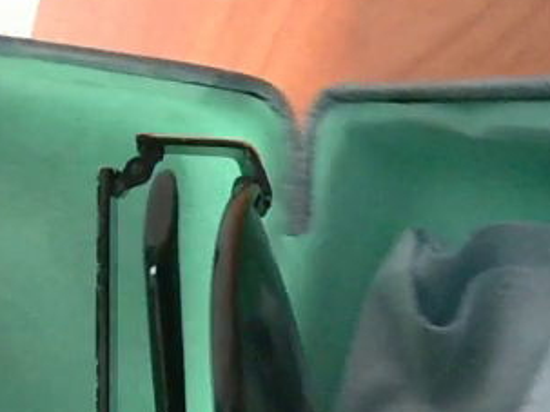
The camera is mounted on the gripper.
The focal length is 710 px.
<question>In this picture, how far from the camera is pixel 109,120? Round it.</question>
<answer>Approximately 4 inches.</answer>
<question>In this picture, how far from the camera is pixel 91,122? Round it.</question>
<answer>Approximately 4 inches.</answer>
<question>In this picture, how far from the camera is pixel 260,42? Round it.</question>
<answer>Approximately 6 inches.</answer>
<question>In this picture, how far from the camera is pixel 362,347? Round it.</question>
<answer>Approximately 4 inches.</answer>
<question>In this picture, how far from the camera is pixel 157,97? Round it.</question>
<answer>Approximately 4 inches.</answer>
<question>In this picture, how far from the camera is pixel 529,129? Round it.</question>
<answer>Approximately 3 inches.</answer>
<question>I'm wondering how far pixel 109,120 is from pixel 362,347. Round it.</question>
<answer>Approximately 2 inches.</answer>
